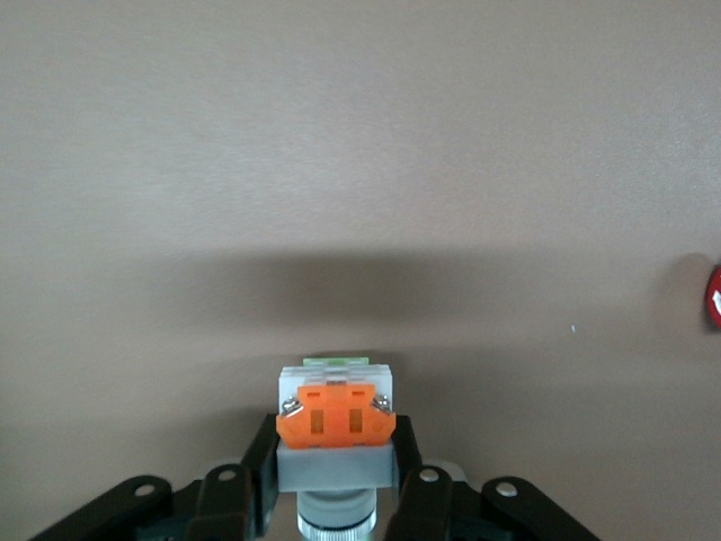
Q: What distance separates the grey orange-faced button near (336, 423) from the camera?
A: 0.128 metres.
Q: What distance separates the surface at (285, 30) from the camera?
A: 0.162 metres.
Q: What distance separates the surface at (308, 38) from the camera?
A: 0.163 metres.
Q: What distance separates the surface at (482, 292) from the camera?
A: 0.183 metres.
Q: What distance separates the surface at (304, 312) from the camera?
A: 0.176 metres.
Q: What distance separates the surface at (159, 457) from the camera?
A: 0.178 metres.
